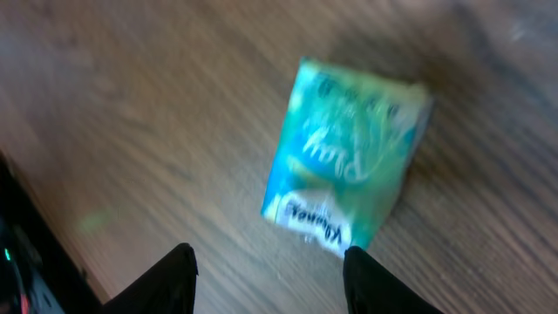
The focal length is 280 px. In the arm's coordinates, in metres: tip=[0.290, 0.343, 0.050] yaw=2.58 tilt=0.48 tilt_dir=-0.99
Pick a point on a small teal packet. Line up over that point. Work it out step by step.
Small teal packet: at (359, 112)
Where the gripper would land: (306, 223)
Gap right in the image ≈ 0.019 m
Gap up in the image ≈ 0.047 m
Image right, in the arm's axes = (cos(yaw), sin(yaw)) = (cos(2.58), sin(2.58)) = (-0.846, 0.533)
Image up, in the arm's axes = (-sin(yaw), cos(yaw)) = (-0.533, -0.846)
Move = gap right × image right + gap up × image up = 0.019 × (-0.846, 0.533) + 0.047 × (-0.533, -0.846) = (-0.041, -0.030) m
Goal = tip + move = (0.290, 0.343) + (-0.041, -0.030) = (0.249, 0.313) m
Distance to move = √((-0.041)² + (-0.030)²) = 0.051 m
Lined up already (within 0.02 m)? 0.051 ≥ 0.02, so no
